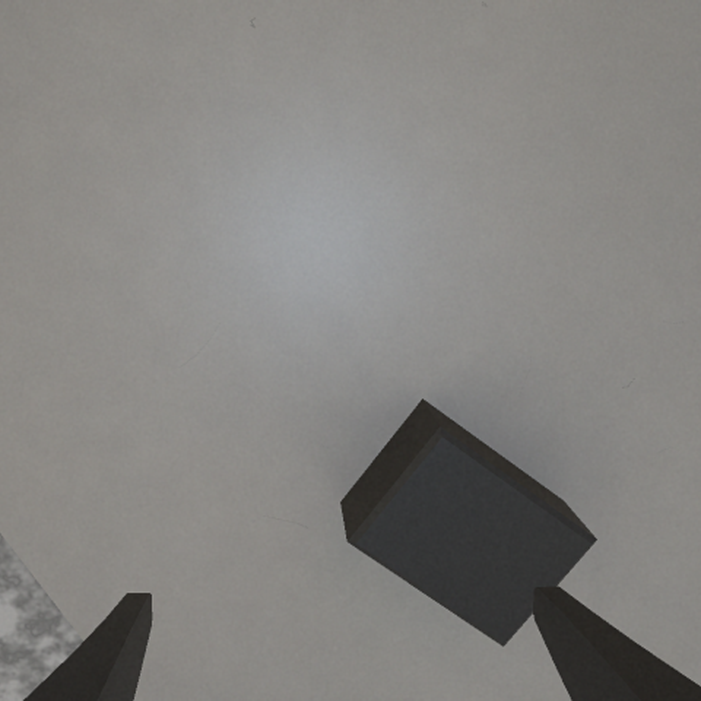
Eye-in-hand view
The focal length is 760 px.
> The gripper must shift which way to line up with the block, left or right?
Right.
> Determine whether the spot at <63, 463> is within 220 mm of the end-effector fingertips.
Yes.
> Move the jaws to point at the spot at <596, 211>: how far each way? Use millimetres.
Right by 68 mm and up by 68 mm.
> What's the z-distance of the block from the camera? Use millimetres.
Approximately 179 mm.
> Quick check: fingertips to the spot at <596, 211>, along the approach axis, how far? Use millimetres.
Approximately 67 mm.
